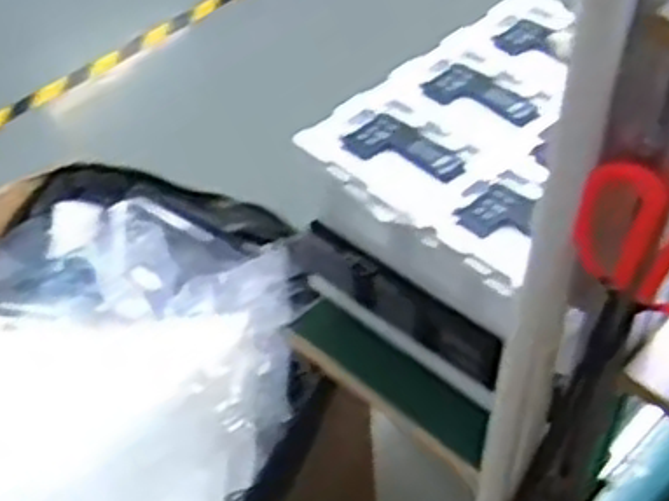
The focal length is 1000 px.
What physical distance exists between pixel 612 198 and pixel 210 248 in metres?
0.756

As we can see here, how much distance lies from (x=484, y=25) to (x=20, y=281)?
63.8 centimetres

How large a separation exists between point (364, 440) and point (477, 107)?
0.615m

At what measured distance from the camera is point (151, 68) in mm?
2412

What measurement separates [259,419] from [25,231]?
0.393 m

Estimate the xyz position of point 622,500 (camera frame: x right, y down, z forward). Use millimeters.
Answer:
(254, 220, 841)

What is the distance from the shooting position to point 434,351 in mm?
895

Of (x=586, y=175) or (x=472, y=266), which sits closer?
(x=586, y=175)

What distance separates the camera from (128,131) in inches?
97.54

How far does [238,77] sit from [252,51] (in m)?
0.073

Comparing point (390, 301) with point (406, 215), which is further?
point (390, 301)

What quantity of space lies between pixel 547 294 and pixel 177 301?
69.8cm

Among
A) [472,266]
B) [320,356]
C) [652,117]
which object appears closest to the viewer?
[652,117]

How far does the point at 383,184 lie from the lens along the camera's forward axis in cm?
80.3

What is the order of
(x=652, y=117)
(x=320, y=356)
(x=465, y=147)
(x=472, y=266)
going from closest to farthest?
(x=652, y=117), (x=472, y=266), (x=465, y=147), (x=320, y=356)

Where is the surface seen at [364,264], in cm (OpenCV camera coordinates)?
(2.8, 1.3, 89.4)

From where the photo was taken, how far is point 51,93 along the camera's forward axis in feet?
7.675

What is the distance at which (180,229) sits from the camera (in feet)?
4.125

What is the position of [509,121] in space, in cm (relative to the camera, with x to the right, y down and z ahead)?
(15.3, -11.2, 86.6)

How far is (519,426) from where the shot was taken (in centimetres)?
74.8

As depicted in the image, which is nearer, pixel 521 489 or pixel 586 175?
pixel 586 175

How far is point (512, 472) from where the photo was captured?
80.5cm

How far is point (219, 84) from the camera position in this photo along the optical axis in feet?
8.311
